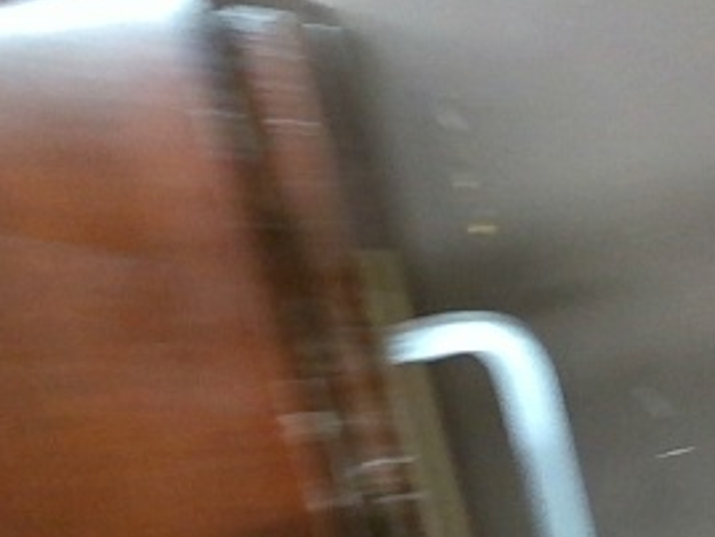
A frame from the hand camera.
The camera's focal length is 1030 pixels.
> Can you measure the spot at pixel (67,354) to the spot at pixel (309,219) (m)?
Around 0.052 m
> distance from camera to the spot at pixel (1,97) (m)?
Around 0.194 m
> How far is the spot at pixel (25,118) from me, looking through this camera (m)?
Around 0.195 m
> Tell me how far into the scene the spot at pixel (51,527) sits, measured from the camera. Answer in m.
Around 0.209 m
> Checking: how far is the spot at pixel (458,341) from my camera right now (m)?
Around 0.267 m
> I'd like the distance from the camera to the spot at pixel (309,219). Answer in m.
Around 0.213 m
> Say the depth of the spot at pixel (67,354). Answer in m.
Around 0.202 m
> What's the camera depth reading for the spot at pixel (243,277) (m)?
Around 0.197 m
